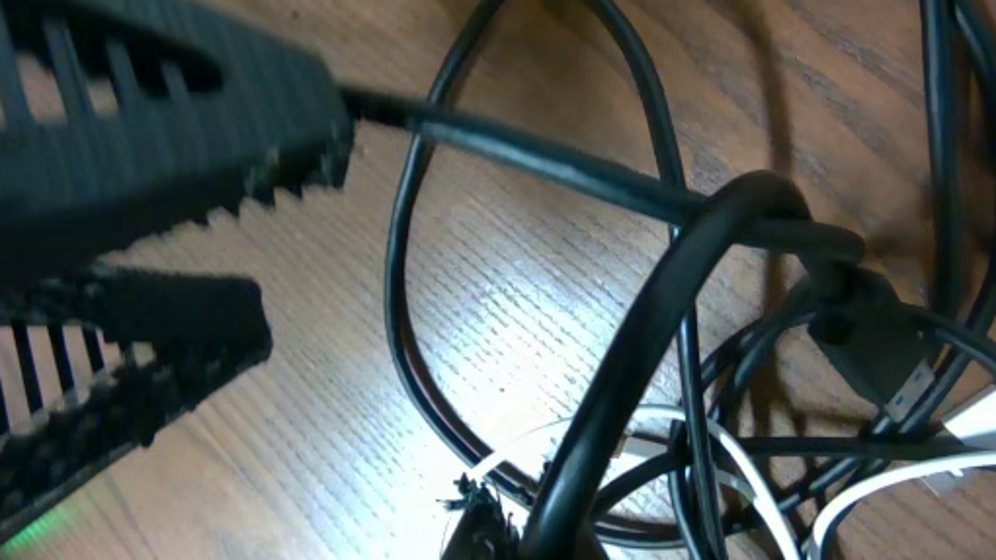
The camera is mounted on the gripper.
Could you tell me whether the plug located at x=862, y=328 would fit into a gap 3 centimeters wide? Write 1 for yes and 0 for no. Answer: 1
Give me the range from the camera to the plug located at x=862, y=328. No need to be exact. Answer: around 14 centimeters
